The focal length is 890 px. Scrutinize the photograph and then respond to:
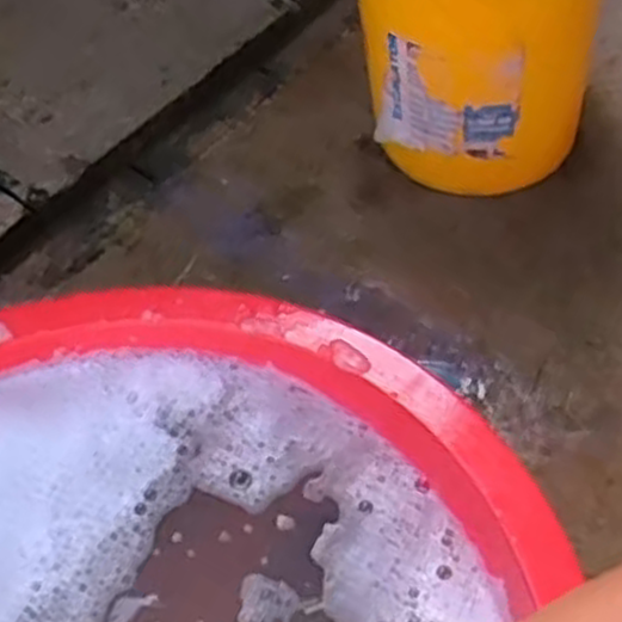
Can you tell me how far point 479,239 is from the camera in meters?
1.052

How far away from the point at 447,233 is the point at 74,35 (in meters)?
0.603

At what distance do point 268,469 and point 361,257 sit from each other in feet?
1.138

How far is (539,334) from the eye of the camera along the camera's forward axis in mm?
962

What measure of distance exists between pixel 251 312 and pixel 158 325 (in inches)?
3.32

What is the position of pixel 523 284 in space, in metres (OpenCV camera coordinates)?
(0.246, -0.030, 1.008)

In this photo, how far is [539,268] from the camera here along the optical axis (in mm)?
1024

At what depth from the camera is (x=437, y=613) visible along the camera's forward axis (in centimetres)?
70.4

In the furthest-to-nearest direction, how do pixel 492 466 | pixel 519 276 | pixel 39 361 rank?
pixel 519 276 > pixel 39 361 > pixel 492 466

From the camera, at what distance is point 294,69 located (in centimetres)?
130.2

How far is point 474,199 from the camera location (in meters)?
1.106

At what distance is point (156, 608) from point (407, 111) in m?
0.603

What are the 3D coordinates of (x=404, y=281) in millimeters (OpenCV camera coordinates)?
(109, -35, 1028)

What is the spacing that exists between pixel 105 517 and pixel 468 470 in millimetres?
291

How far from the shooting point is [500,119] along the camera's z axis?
3.256 ft

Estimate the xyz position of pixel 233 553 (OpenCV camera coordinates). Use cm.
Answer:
(-5.8, 18.9, 74.3)

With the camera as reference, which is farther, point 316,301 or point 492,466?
point 316,301

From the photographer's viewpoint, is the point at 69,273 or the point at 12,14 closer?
the point at 69,273

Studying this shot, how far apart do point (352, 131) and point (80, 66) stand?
378 mm

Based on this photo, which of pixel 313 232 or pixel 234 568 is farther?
pixel 313 232

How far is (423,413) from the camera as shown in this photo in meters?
0.727

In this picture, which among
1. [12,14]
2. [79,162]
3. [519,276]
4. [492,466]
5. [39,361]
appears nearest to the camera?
[492,466]

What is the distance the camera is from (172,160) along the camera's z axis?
1.195 meters
